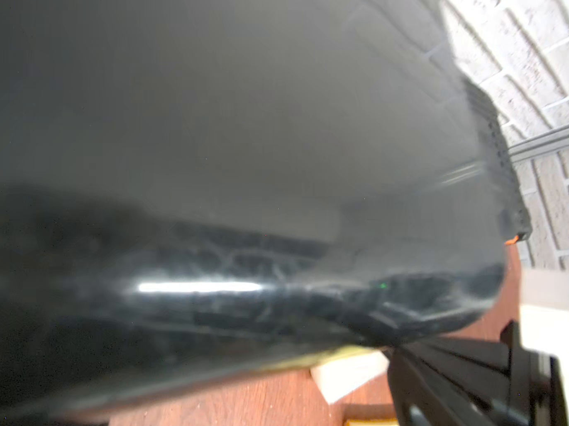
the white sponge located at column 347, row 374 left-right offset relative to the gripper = Right 91 millimetres
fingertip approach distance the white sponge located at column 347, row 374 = 112 millimetres
